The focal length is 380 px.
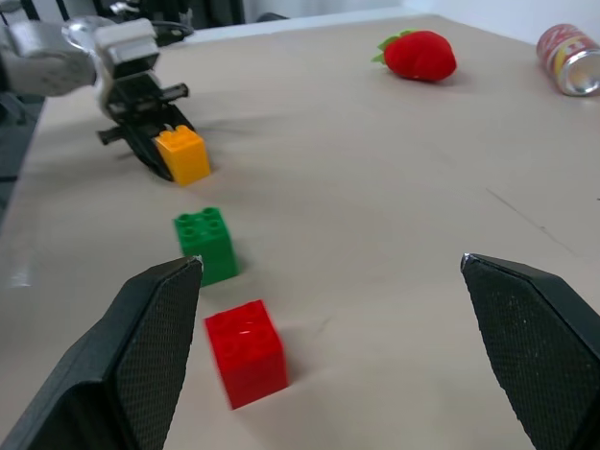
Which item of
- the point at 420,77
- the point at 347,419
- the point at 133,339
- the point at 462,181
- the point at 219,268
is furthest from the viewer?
the point at 420,77

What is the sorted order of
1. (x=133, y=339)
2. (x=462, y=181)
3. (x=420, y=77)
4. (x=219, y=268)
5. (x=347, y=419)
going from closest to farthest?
(x=133, y=339)
(x=347, y=419)
(x=219, y=268)
(x=462, y=181)
(x=420, y=77)

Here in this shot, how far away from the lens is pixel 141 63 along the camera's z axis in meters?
0.32

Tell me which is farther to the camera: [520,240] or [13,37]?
[13,37]

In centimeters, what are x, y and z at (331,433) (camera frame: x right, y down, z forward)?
(1.4, 9.0, 16.3)

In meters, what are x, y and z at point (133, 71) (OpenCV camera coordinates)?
(-0.144, -0.133, 0.325)

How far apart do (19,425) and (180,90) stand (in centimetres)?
35.7

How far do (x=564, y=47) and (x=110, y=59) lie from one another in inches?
20.13

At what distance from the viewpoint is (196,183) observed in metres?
0.33

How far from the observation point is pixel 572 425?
0.206ft

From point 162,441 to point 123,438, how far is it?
0.01 m

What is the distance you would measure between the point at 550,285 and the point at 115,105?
36.6 cm

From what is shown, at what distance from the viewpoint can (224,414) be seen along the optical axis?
171mm

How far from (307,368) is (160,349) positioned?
12.8 centimetres

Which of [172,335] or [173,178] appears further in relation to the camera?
[173,178]

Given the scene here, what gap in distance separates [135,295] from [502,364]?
0.08m

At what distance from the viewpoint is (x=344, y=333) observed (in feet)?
0.66

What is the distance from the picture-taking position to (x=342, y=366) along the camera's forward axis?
18.7cm

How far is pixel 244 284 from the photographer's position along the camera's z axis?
23.7cm

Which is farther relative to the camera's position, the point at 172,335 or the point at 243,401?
the point at 243,401

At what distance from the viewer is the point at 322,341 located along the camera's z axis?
0.652 ft

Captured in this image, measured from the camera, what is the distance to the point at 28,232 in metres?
0.29

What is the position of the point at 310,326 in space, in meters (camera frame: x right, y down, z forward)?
(0.006, 0.056, 0.207)
